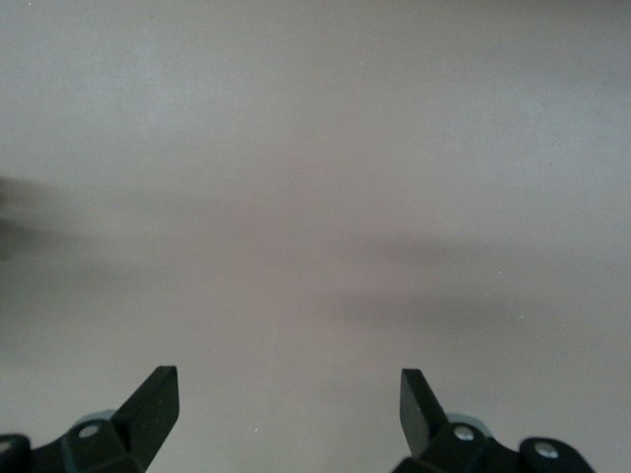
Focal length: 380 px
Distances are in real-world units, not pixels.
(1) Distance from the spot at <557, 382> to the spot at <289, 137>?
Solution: 52.7 centimetres
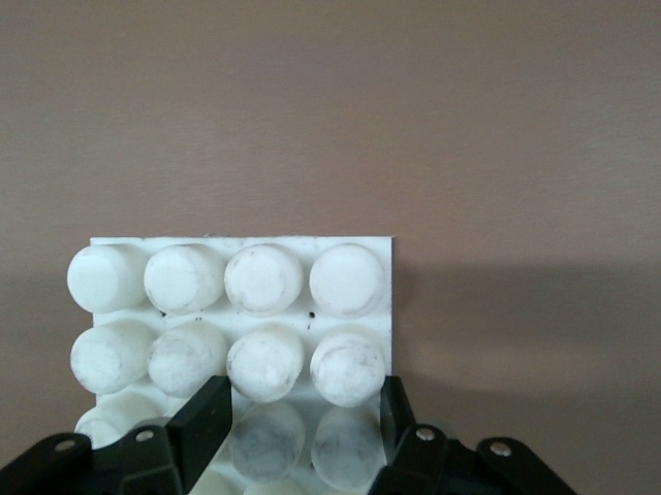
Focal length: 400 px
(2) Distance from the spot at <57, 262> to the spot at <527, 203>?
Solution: 19.9 centimetres
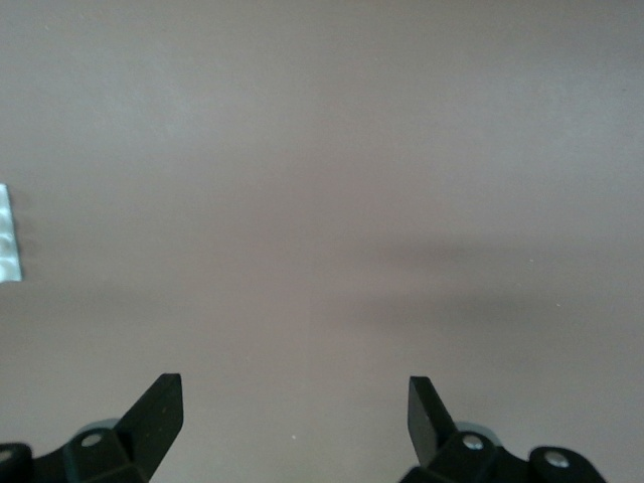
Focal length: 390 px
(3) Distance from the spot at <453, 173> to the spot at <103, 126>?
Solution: 44.2 centimetres
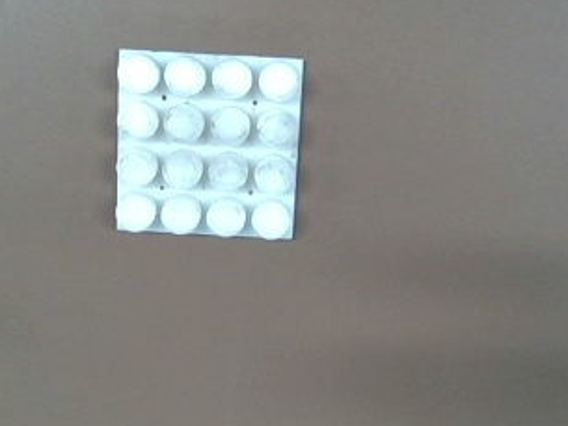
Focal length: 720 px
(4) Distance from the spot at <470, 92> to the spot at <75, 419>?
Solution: 38.0 centimetres
